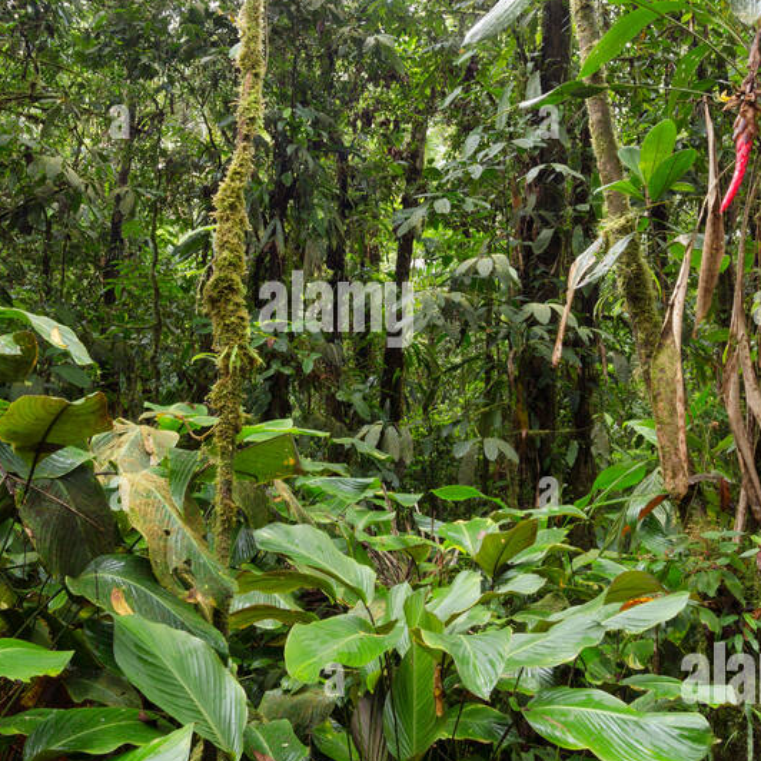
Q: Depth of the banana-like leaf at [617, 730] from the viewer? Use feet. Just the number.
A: 5.6
